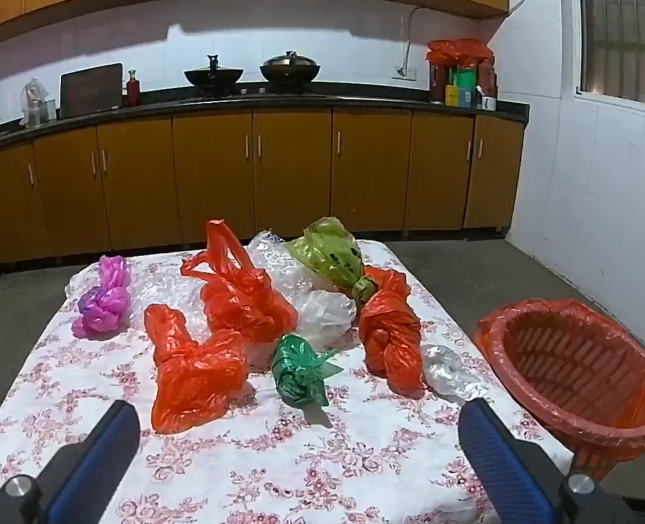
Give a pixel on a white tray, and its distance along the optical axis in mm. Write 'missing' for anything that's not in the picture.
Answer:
missing
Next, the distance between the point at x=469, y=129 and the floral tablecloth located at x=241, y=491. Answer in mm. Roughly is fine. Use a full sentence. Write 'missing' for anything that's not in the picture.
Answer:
The point at x=469, y=129 and the floral tablecloth located at x=241, y=491 are 2107 millimetres apart.
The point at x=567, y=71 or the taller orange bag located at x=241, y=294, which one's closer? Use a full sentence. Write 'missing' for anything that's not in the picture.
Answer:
Out of the taller orange bag located at x=241, y=294 and the point at x=567, y=71, closest to the camera is the taller orange bag located at x=241, y=294.
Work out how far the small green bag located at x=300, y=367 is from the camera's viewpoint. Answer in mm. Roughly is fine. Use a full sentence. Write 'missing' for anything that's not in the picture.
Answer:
Along the camera's viewing axis, the small green bag located at x=300, y=367 is 344 millimetres out.
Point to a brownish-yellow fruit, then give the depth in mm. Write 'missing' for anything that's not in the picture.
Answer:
missing
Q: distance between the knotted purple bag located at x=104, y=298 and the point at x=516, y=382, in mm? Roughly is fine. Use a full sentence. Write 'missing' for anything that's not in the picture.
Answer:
Between the knotted purple bag located at x=104, y=298 and the point at x=516, y=382, the distance is 497 millimetres.
